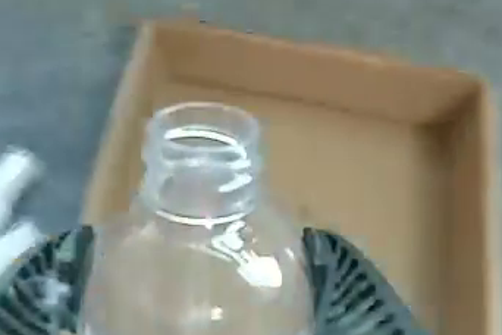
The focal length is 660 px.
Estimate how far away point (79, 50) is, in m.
0.337
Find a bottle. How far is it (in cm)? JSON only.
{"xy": [197, 307], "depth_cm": 10.4}
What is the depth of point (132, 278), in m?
0.107
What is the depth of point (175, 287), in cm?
10.4
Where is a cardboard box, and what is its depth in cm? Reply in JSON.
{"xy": [380, 146], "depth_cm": 31.0}
